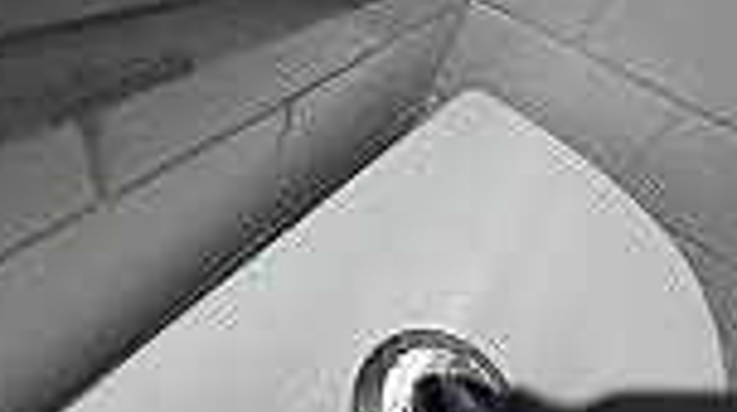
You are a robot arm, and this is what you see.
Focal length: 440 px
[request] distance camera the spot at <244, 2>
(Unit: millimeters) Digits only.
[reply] 118
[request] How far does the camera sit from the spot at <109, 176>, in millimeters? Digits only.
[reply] 112
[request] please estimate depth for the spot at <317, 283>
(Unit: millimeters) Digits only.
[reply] 180
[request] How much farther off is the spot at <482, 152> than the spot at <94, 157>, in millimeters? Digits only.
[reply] 177
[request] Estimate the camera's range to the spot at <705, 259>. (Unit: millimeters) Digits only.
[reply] 327
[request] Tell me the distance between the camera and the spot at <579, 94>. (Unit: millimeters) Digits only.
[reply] 326
